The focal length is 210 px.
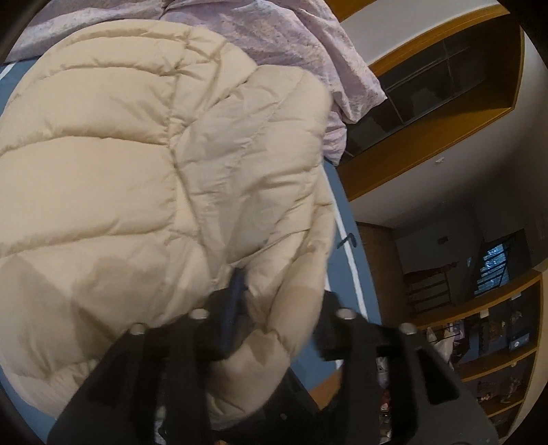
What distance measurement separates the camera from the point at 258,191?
0.110 metres

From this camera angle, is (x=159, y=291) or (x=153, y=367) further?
(x=159, y=291)

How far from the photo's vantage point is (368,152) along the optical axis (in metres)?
1.533

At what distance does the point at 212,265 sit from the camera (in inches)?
4.72

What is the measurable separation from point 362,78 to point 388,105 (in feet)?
3.463

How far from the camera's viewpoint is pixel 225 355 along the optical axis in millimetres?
60

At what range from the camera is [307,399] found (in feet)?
0.465

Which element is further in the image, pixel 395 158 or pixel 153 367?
pixel 395 158

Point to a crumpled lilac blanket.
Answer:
(291,41)

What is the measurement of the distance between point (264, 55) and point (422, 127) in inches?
55.45

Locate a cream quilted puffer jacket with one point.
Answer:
[147,164]

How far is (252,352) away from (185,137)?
12.0 cm

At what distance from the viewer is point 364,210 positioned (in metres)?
1.917

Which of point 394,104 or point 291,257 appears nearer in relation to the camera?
point 291,257

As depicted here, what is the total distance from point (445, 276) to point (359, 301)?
12.629 feet

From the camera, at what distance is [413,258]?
11.629ft

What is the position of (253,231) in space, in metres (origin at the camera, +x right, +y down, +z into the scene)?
(-0.011, 0.004, 0.112)

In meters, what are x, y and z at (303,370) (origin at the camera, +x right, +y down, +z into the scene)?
(0.040, 0.191, 0.226)

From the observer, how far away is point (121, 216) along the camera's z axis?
0.085 metres
